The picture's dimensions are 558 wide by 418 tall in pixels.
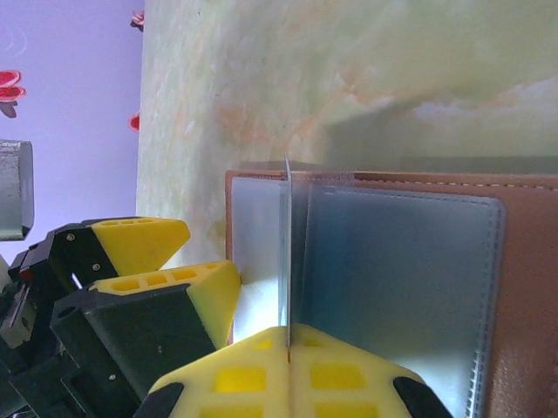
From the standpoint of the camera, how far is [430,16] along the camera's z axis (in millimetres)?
90

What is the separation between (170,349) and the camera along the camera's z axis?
0.437ft

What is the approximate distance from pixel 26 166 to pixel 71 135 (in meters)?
0.488

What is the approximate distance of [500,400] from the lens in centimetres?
7.0

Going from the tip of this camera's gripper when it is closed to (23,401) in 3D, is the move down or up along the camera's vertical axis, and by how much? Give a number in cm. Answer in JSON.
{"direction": "down", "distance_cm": 4.0}

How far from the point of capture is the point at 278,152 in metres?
0.157

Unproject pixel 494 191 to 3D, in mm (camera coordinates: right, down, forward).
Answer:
(46, -4, 72)

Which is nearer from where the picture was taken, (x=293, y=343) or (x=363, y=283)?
(x=293, y=343)

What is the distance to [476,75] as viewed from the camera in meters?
0.079

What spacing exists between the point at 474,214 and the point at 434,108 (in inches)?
1.22

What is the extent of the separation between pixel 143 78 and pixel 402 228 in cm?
52.5

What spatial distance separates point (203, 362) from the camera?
0.235 feet

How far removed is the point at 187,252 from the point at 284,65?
18.4cm

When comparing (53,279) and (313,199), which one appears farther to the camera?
(53,279)

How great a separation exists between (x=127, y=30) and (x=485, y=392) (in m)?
0.699

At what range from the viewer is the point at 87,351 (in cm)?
12.1

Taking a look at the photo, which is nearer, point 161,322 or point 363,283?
point 363,283

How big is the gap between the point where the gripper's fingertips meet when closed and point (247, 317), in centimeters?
7.5

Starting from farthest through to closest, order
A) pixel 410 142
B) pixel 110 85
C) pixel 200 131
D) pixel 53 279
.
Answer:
pixel 110 85 > pixel 200 131 > pixel 53 279 > pixel 410 142

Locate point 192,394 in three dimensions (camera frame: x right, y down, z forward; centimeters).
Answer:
(-1.6, 3.3, 6.1)

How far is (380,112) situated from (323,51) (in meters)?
0.042

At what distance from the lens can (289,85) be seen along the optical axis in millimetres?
151

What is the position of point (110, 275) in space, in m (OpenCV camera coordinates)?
(-0.117, 0.045, 0.231)

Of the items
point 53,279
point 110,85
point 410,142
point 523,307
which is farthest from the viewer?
point 110,85

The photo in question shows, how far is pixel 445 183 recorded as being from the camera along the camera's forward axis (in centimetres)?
8.2

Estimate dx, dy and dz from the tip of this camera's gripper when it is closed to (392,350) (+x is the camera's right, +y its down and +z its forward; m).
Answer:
(0.029, 0.002, -0.001)

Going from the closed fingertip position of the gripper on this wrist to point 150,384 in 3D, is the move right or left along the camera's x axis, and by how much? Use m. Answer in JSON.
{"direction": "left", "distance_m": 0.053}
